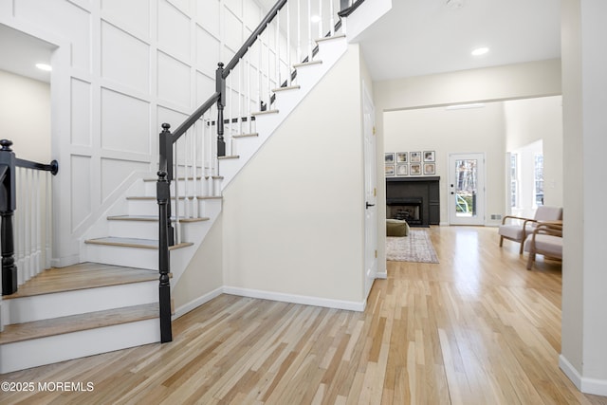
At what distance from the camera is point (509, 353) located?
5.90ft

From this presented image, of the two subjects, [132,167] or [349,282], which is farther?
[132,167]

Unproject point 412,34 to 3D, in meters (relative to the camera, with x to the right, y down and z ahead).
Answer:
(0.98, -1.52, 2.51)

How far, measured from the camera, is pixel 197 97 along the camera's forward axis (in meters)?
3.73

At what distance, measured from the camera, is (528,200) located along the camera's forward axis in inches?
292

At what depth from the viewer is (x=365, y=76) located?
289 cm

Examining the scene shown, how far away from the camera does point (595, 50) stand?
1.40 m

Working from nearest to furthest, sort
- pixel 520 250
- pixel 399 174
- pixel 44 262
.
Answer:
pixel 44 262 → pixel 520 250 → pixel 399 174

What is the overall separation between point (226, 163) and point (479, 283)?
10.5 ft

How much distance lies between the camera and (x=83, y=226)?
259 centimetres

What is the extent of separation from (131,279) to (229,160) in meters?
1.40

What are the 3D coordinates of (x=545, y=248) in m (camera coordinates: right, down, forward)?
(3.29, 0.63, 3.77)

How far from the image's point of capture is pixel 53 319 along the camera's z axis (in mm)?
1866

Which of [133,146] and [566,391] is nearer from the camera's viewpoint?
[566,391]

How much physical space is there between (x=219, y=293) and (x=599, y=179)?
9.88ft

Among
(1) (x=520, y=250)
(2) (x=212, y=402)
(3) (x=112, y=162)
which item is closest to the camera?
(2) (x=212, y=402)

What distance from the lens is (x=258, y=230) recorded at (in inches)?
112

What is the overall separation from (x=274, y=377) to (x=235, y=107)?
366cm

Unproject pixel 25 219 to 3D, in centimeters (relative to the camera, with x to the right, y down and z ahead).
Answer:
(-207, 13, 207)

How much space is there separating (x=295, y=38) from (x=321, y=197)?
489cm

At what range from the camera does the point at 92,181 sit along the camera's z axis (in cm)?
264

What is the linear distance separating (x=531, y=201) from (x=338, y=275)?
24.4 feet
